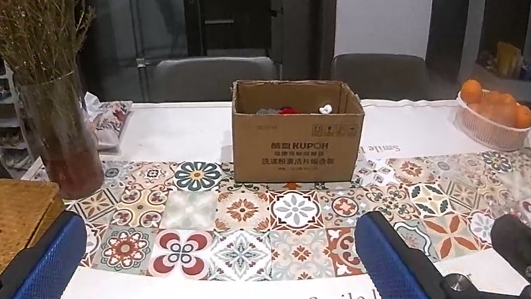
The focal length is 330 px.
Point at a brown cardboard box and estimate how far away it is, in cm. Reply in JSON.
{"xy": [317, 146], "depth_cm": 55.8}
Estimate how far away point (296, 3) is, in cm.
176.7
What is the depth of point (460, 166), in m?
0.592
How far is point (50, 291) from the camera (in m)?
0.080
